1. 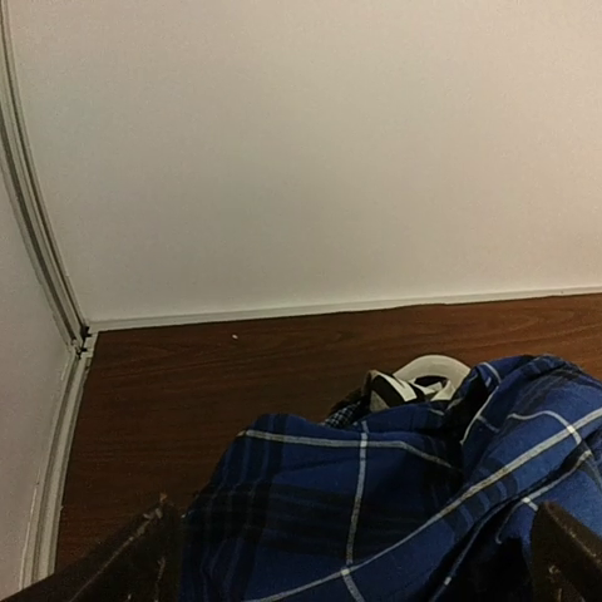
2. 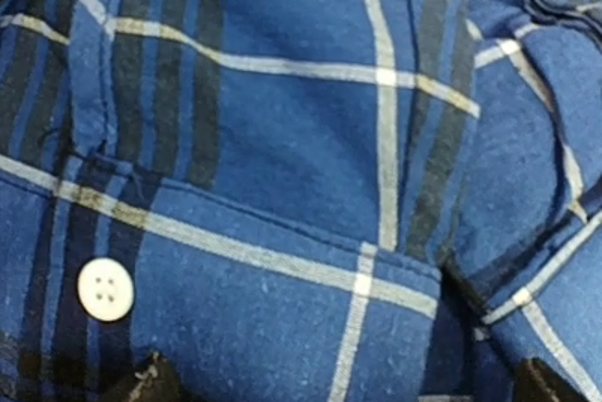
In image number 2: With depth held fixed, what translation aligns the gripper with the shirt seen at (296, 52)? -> That's 10 millimetres left and 59 millimetres up.
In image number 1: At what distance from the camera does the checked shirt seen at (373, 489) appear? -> The checked shirt seen at (373, 489) sits about 204 millimetres away.
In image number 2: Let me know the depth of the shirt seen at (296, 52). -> Roughly 101 millimetres.
